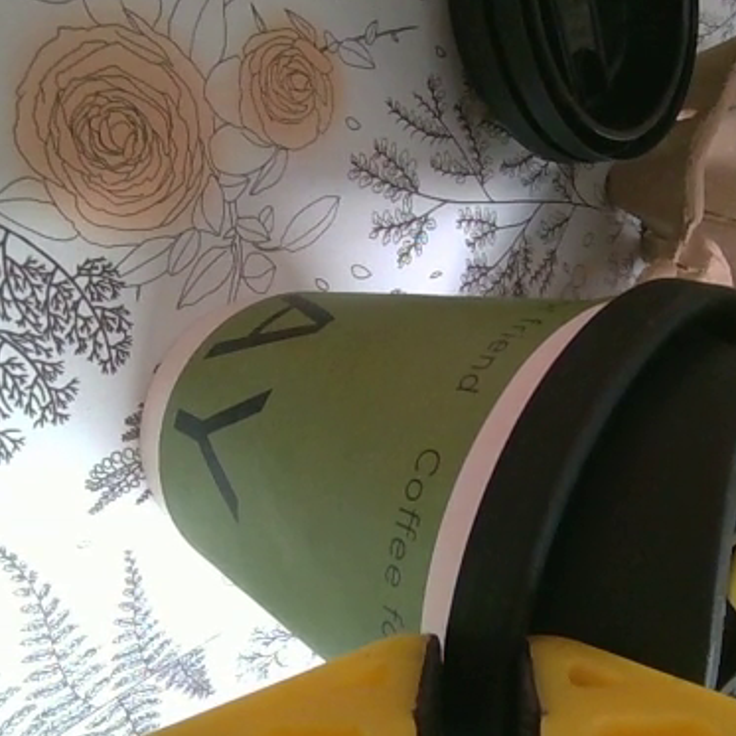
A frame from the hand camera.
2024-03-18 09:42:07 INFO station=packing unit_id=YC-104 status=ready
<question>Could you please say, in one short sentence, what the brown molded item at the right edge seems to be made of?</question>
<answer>It seems to be made of molded paper pulp or cardboard.</answer>
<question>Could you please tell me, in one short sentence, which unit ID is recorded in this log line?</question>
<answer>The recorded unit ID is YC-104.</answer>
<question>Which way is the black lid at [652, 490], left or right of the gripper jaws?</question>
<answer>right</answer>
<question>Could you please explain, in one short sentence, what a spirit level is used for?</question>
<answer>A spirit level is used to check whether a surface is perfectly horizontal or vertical.</answer>
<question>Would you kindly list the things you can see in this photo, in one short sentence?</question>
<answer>I can see a green cup with a black lid, another black round item, a brown molded item, yellow gripper fingers and a floral-patterned surface.</answer>
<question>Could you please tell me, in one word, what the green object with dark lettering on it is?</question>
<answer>Cup</answer>
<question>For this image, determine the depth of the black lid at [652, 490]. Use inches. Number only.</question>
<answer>3.5</answer>
